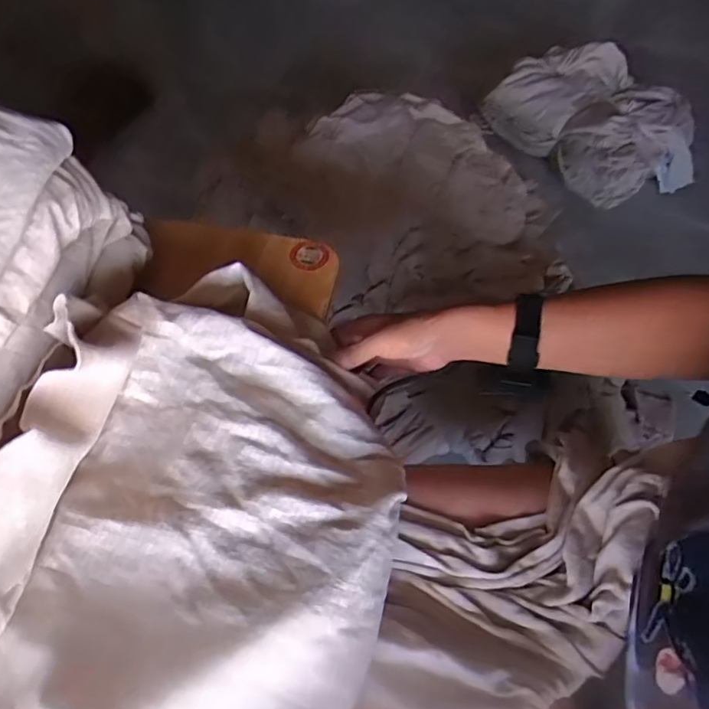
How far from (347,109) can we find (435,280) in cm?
31.7

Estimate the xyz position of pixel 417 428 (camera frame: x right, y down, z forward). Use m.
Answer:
(0.099, 0.115, 0.872)

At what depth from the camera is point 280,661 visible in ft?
1.15

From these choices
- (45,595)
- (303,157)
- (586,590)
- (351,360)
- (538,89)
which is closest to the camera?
(45,595)

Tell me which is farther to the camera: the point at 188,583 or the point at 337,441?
the point at 337,441

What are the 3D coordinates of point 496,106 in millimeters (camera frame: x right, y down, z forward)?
(319, -557, 1249)

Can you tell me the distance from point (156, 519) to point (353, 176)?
0.68 m

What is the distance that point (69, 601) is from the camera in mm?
372

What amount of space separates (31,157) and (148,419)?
0.713 ft

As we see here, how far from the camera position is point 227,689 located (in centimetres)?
33.9

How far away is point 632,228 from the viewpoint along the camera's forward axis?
1.25 metres

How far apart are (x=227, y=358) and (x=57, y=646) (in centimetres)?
22.5

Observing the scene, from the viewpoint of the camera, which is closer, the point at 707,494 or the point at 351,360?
the point at 707,494

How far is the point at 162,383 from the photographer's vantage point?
1.548ft

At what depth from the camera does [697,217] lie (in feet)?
4.18

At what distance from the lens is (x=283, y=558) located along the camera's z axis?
0.39 metres

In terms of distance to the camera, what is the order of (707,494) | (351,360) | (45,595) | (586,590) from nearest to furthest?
(707,494), (45,595), (586,590), (351,360)

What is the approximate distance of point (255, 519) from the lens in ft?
1.31

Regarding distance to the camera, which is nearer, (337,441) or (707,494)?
(707,494)

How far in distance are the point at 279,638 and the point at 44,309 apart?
0.31 m

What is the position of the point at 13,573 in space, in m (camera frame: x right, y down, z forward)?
(-0.224, 0.144, 0.382)

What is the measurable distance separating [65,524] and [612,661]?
0.40 meters

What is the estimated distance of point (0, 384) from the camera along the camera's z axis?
43.1 centimetres
